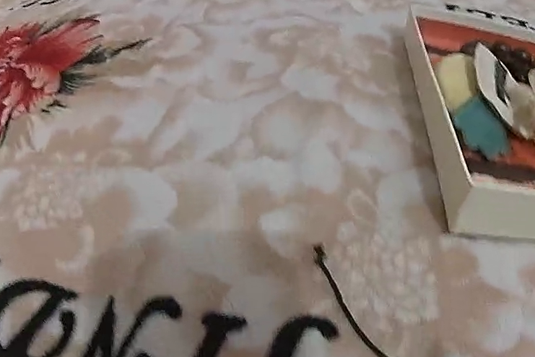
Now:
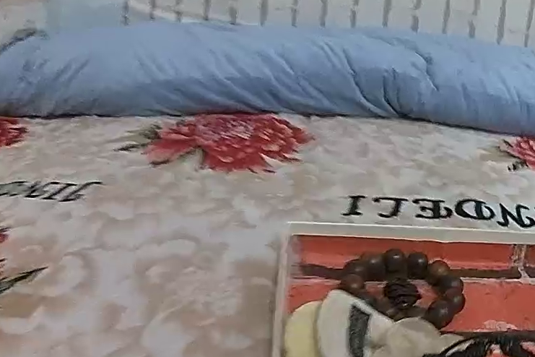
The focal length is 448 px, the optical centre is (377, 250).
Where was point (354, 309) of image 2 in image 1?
[497, 62]
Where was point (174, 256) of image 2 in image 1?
[296, 26]
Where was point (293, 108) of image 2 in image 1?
out of view
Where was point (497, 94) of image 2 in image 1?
out of view
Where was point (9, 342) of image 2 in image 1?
[124, 94]
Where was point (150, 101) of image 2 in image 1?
out of view
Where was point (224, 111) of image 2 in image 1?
out of view
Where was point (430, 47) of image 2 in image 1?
out of view
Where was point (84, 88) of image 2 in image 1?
out of view
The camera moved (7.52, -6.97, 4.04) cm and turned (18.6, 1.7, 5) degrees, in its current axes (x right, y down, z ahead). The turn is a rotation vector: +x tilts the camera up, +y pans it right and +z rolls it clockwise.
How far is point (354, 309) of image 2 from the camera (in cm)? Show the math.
Match in image 1: (497, 62)
Lens distortion: too large to triangulate
Estimated depth ≈ 25.1 cm
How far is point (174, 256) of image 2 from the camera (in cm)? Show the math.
Match in image 1: (296, 26)
Lens distortion: too large to triangulate
Estimated depth ≈ 35.2 cm
